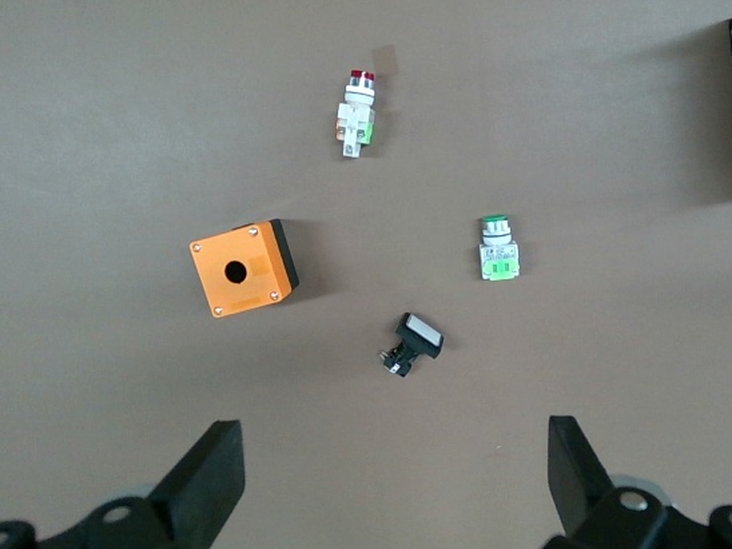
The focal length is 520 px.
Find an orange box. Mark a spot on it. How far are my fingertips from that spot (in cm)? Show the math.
Where the fingertips would meet: pixel (399, 429), depth ≈ 16.4 cm
Orange box: pixel (245, 265), depth ≈ 48.9 cm
Ahead = object depth - fingertip depth = 48.9 - 16.4 = 32.5 cm
Right of the fingertips ≈ -16.6 cm
Down from the fingertips ≈ -3.3 cm
Straight-line distance = √(ahead² + right² + down²) = √(32.5² + (-16.6)² + (-3.3)²) = 36.6 cm
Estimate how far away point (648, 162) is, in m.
0.53
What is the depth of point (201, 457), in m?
0.13
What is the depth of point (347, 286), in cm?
55.6
